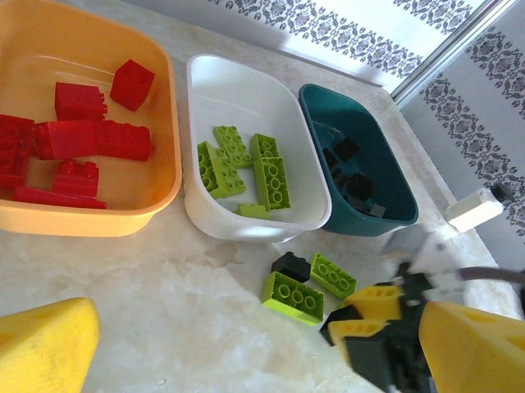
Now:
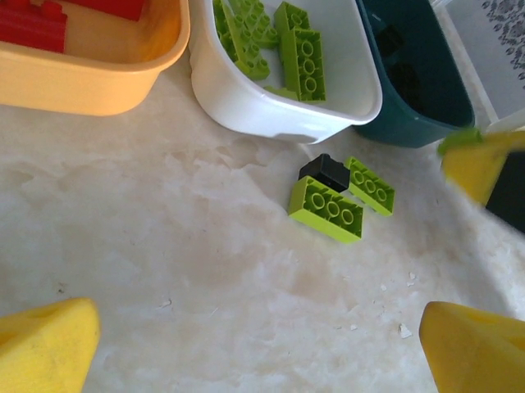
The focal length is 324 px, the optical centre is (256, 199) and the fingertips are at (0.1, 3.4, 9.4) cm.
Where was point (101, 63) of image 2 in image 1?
[121, 212]
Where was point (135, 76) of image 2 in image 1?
[142, 216]
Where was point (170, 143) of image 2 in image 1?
[167, 252]
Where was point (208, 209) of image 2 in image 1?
[196, 302]
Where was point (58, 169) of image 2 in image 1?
[86, 278]
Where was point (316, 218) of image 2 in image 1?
[283, 306]
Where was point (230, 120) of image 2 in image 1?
[212, 232]
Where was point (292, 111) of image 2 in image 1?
[257, 226]
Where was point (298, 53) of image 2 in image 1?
[265, 175]
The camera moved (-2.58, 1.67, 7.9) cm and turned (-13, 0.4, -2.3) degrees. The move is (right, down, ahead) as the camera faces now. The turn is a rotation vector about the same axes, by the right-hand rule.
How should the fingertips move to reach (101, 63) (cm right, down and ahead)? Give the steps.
In image 1: (121, 212)
Lens distortion: small
Corrected for the turn = (121, 212) rotated by (13, -0.4, 2.3) degrees = (117, 132)
Parallax in y = 132 - 63 = 69 px
Pixels from centre = 132 - 199 = -67 px
Depth = (focal length * move down - pixels from centre * move ahead) / parallax = (324 * 1.67 - (-67) * 7.9) / 69 = (541.08 - (-529.3)) / 69 = 1070.38 / 69 = 15.5 cm
Right of the camera = (x - centre x) * depth / focal length = (101 - 256) * 15.5 / 324 = -7.4 cm
Down from the camera = (y - centre y) * depth / focal length = (63 - 199) * 15.5 / 324 = -6.5 cm
From the fingertips = (right, down, depth) - fingertips = (-7.4, -6.5, 15.5) - (0.1, 3.4, 9.4) = (-7.5, -9.9, 6.1) cm
Would closing now pinch that exact spot? no
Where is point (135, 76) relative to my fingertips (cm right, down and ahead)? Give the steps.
In image 1: (142, 216)
Lens distortion: small
Corrected for the turn = (142, 216) rotated by (13, -0.4, 2.3) degrees = (139, 137)
Parallax in y = 137 - 76 = 61 px
Pixels from centre = 137 - 199 = -62 px
Depth = (focal length * move down - pixels from centre * move ahead) / parallax = (324 * 1.67 - (-62) * 7.9) / 61 = (541.08 - (-489.8)) / 61 = 1030.88 / 61 = 16.9 cm
Right of the camera = (x - centre x) * depth / focal length = (135 - 256) * 16.9 / 324 = -6.3 cm
Down from the camera = (y - centre y) * depth / focal length = (76 - 199) * 16.9 / 324 = -6.4 cm
From the fingertips = (right, down, depth) - fingertips = (-6.3, -6.4, 16.9) - (0.1, 3.4, 9.4) = (-6.4, -9.8, 7.5) cm
Would closing now pinch that exact spot? no
